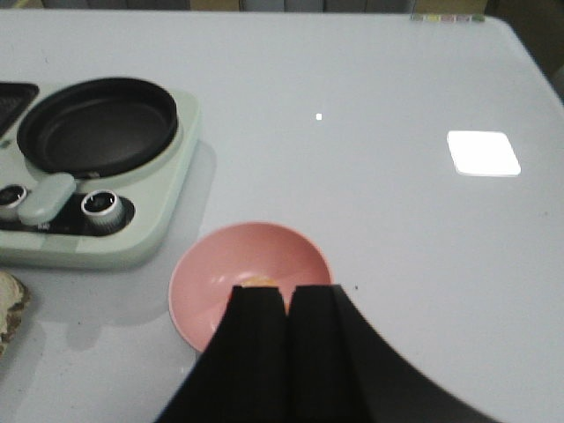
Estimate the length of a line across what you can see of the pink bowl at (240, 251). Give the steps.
Actual span ≈ 13.1 cm
Edge pixels: (170, 310), (307, 239)
Span in pixels = √((307 − 170)² + (310 − 239)²) = 154 px
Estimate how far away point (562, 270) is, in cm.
43.3
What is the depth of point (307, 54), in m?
0.728
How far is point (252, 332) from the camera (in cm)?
9.2
